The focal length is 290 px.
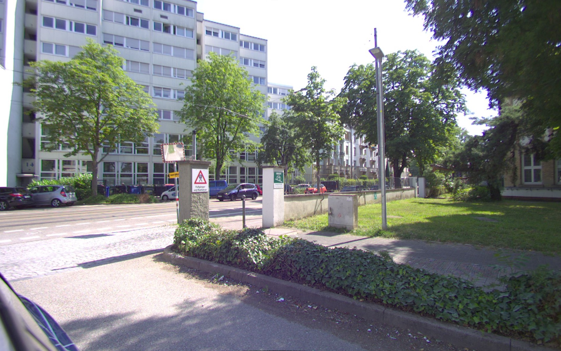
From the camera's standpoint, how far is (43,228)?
34.6 ft

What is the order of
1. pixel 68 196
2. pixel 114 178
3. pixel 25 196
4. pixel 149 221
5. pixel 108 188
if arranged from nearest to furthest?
pixel 149 221
pixel 25 196
pixel 68 196
pixel 108 188
pixel 114 178

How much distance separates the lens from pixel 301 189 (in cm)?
1042

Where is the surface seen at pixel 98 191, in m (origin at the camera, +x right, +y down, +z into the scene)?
(-17.85, 1.67, 29.24)

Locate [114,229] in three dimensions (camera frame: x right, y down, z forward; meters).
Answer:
(-5.93, 1.96, 10.69)

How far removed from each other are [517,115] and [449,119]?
1755 centimetres

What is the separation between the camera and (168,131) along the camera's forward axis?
124 ft

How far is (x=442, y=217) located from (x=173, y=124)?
3468 centimetres

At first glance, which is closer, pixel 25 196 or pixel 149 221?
pixel 149 221

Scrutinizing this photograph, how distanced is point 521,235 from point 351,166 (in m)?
71.9

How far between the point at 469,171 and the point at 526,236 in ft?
41.7

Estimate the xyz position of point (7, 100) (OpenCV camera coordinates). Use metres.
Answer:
(-25.32, -6.76, 27.49)

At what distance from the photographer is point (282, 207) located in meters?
9.24

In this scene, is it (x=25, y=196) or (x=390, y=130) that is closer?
(x=25, y=196)

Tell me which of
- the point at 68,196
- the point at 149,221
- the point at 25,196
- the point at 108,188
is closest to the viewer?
the point at 149,221

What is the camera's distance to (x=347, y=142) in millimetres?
75438

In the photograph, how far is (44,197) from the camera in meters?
20.5

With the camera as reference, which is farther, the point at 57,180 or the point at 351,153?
the point at 351,153

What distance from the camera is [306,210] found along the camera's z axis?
10.5 m

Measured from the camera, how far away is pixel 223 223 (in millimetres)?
11063

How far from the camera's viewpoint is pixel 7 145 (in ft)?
90.2

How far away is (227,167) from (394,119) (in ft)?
82.0

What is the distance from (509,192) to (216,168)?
32.2 metres
